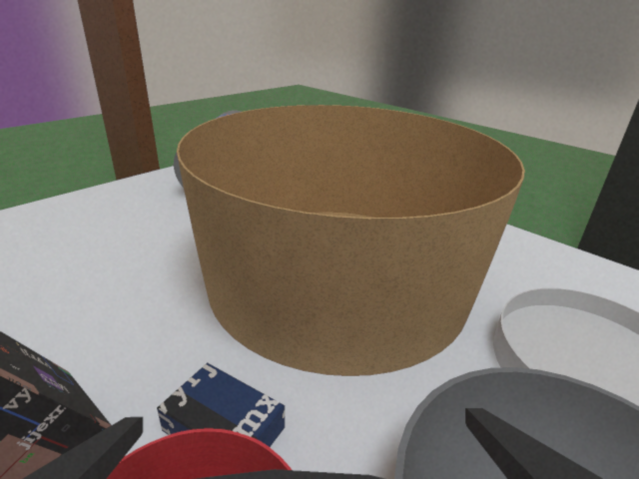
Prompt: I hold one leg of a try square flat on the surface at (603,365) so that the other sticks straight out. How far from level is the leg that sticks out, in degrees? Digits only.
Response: 90

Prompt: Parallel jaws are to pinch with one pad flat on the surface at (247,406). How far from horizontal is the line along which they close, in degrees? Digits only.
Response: 90

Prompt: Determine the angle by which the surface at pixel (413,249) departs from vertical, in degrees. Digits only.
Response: 3

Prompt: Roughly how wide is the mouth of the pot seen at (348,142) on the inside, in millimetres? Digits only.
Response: 223

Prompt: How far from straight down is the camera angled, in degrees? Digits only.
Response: 60

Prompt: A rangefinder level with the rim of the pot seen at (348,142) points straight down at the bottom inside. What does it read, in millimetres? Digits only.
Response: 105

